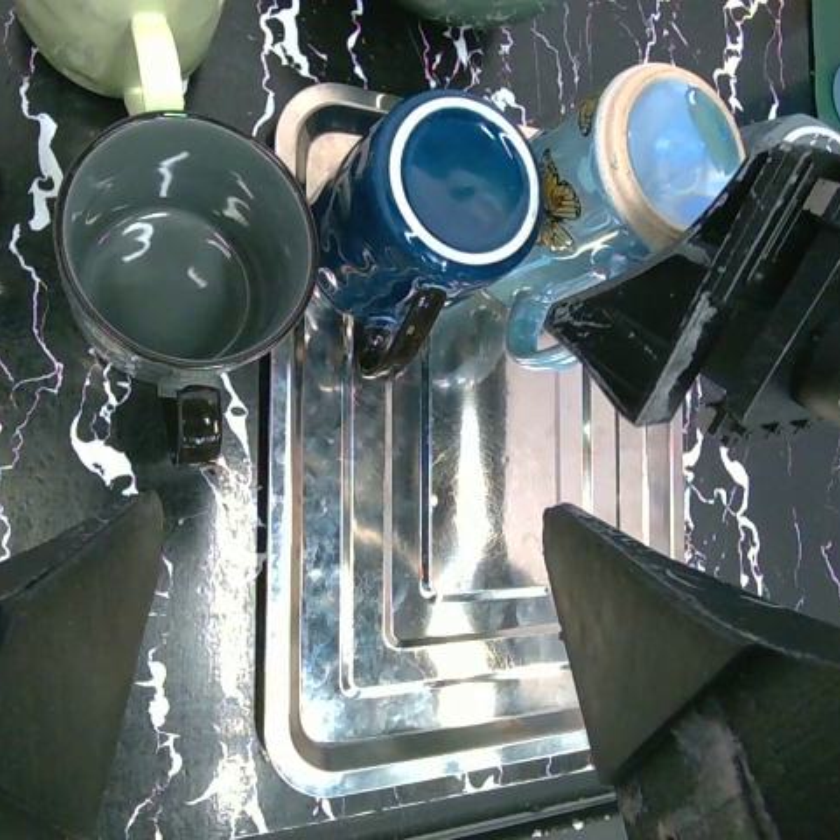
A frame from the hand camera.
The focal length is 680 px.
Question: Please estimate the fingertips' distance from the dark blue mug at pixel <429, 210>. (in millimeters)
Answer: The dark blue mug at pixel <429, 210> sits 164 millimeters from the gripper's fingertips.

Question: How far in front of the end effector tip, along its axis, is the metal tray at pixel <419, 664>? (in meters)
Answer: Only counting the approach direction, the metal tray at pixel <419, 664> is forward of the fingertip plane by 0.053 meters.

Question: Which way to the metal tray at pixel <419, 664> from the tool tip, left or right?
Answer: In this image, the metal tray at pixel <419, 664> sits on the gripper's right.

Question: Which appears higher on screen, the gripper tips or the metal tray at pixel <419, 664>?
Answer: In the 2D image, the gripper tips appear higher than the metal tray at pixel <419, 664>.

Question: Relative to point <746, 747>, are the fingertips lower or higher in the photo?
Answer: The fingertips are higher in the photo.

